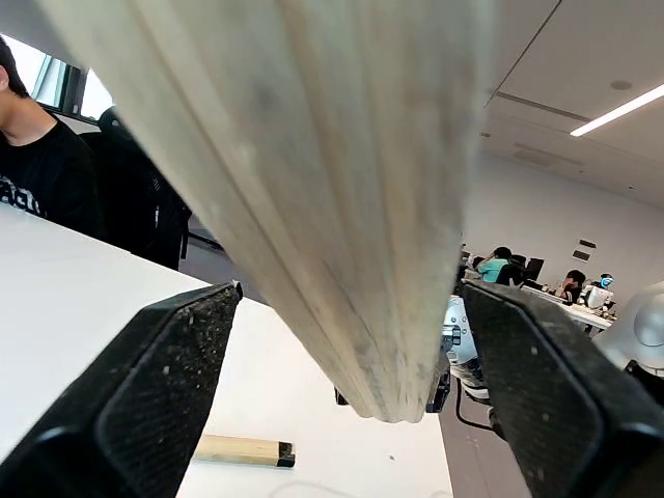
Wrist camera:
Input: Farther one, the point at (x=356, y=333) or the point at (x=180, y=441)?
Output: point at (x=356, y=333)
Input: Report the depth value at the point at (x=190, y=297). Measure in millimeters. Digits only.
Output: 81
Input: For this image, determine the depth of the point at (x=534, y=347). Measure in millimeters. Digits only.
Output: 62
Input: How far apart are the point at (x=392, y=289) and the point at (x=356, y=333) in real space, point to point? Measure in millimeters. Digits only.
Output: 22
